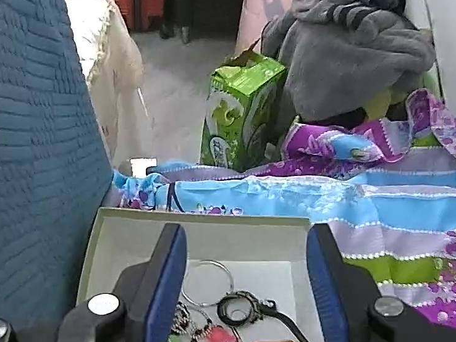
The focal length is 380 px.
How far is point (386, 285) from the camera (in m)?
0.463
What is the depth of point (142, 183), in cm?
55.1
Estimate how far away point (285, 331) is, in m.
0.417
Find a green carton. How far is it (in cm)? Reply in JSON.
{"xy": [244, 91], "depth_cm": 86.2}
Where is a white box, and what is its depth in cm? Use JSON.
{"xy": [261, 250], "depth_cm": 46.3}
